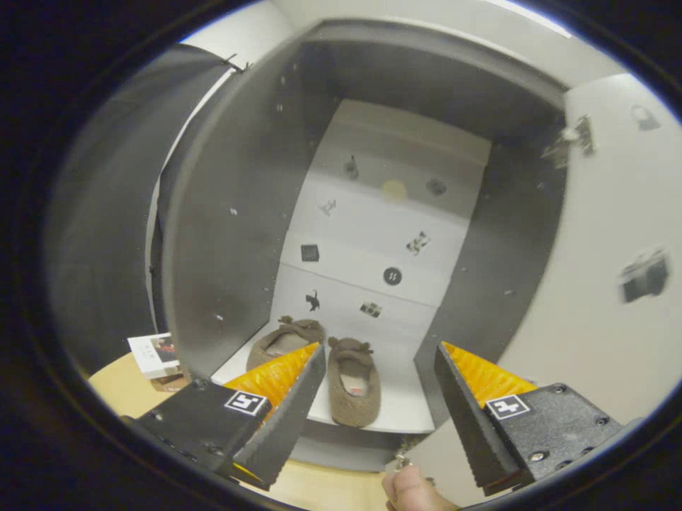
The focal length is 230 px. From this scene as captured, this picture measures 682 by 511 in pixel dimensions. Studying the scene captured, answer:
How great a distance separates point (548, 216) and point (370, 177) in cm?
31.2

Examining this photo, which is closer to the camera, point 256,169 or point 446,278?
point 256,169

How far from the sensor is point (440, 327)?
0.38 m

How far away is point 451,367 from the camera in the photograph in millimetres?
100

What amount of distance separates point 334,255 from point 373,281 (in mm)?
93

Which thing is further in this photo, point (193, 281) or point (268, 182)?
point (268, 182)

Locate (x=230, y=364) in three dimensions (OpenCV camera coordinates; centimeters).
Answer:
(-19.7, 20.5, 31.0)

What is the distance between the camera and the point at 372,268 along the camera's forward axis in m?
0.43

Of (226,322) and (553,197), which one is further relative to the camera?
(226,322)

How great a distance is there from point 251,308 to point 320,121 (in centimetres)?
41.0

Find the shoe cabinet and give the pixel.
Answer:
(239,213)

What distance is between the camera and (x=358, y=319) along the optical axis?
1.461ft

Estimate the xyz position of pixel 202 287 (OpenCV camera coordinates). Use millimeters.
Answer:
(-172, 43, 240)

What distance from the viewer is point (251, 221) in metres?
0.31

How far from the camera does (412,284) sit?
1.373ft

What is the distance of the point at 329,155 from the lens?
1.333ft

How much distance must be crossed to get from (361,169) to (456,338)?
37.7cm

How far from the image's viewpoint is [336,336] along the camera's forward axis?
1.494 ft
